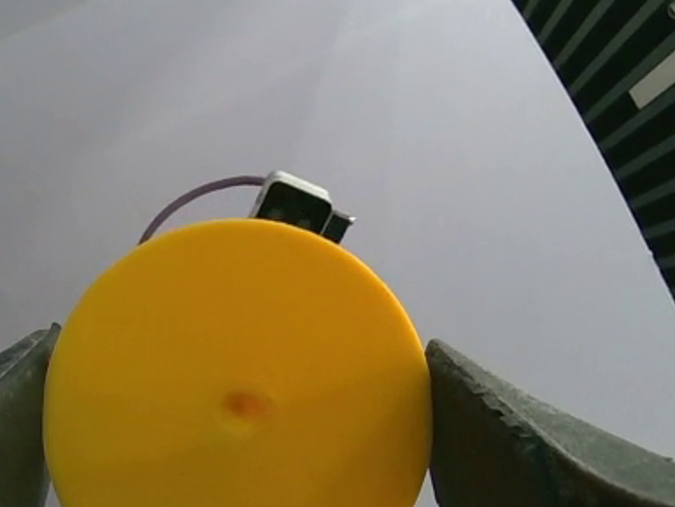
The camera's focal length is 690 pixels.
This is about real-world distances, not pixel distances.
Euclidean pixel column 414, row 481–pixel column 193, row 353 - 4.8 cm.
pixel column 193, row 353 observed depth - 12.9 cm.
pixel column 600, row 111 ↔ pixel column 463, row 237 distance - 329.8 cm.
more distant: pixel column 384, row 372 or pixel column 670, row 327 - Pixel column 670, row 327.
